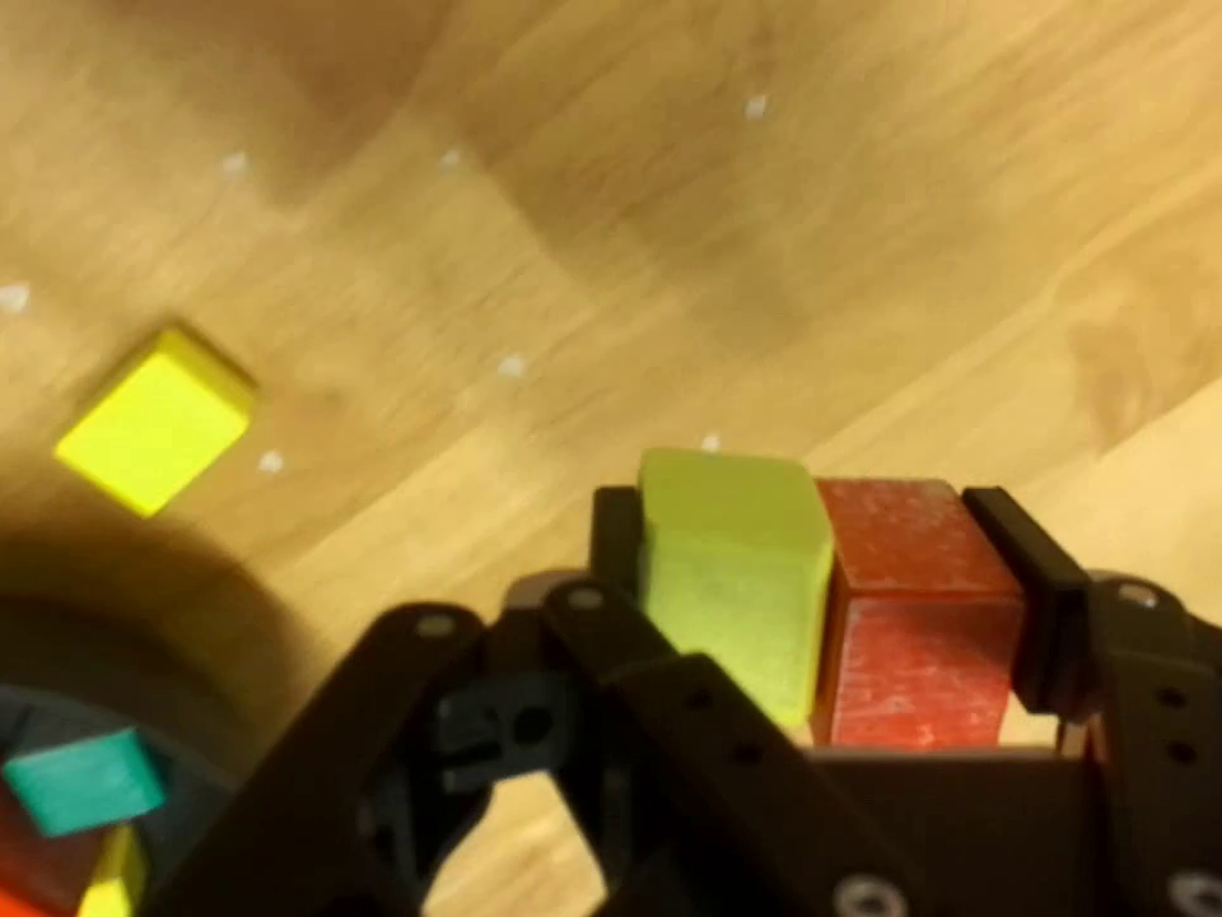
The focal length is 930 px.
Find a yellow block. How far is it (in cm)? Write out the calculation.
Location: (162, 424)
Opposite edges: (102, 488), (222, 363)
Size in the image = sqrt((222 - 102)**2 + (488 - 363)**2) = 173 px
Physical size ~ 4.3 cm
Distance from the camera = focal length * physical size / size in the image = 930 * 4.3 / 173 = 23.1 cm
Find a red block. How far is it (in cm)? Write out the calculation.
Location: (926, 600)
Opposite edges: (829, 613), (1022, 617)
Size in the image = sqrt((1022 - 829)**2 + (617 - 613)**2) = 193 px
Physical size ~ 2.9 cm
Distance from the camera = focal length * physical size / size in the image = 930 * 2.9 / 193 = 14.0 cm
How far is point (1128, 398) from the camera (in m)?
0.337
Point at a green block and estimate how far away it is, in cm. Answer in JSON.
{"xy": [88, 785], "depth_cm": 26.8}
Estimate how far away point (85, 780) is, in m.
0.266
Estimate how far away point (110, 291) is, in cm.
23.3
